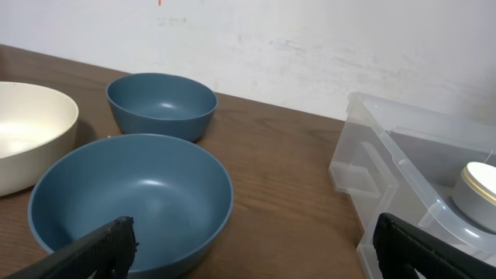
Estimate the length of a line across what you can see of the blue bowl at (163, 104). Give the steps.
Real size ≈ 16.1 cm
Opposite edges: (108, 99), (213, 111)
Size in the image = √((213 − 108)² + (111 − 99)²) = 106 px
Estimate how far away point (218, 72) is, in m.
0.583
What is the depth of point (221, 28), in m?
0.533
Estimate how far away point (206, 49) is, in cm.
55.9
